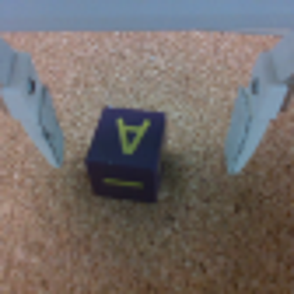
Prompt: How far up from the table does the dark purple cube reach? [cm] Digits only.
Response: 3.4

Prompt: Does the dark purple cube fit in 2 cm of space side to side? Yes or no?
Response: no

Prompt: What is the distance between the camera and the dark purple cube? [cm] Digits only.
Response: 17.0

